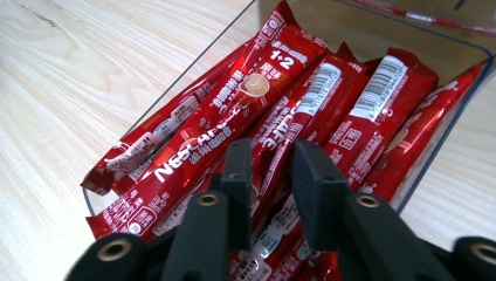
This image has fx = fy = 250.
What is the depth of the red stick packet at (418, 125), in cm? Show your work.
True size ≈ 1.1 cm
Endpoints: (409, 119), (432, 136)
Size in pixels = √((432 - 409)² + (136 - 119)²) = 29 px
Depth = focal length · true size / size in pixels = 250 · 1.1 / 29 = 9.5 cm
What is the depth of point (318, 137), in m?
0.115
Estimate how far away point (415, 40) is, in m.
0.115
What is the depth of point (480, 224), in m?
0.152
